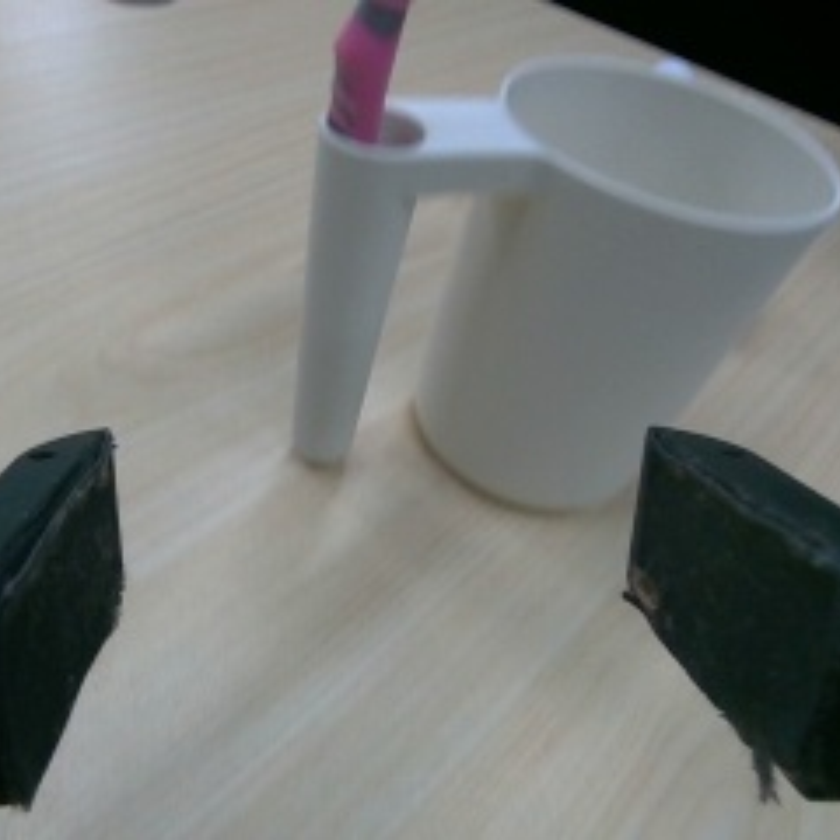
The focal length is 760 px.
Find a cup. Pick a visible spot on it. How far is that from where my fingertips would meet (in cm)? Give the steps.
Where the fingertips would meet: at (383, 470), depth ≈ 11.4 cm
Cup: at (621, 295), depth ≈ 16.1 cm
Ahead = object depth − fingertip depth = 16.1 − 11.4 = 4.7 cm
Right of the fingertips ≈ 5.5 cm
Down from the fingertips ≈ -3.4 cm
Total distance = √(ahead² + right² + down²) = √(4.7² + 5.5² + (-3.4)²) = 8.0 cm
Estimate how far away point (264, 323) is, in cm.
25.6
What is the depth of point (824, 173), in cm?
17.0
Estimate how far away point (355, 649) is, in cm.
18.1
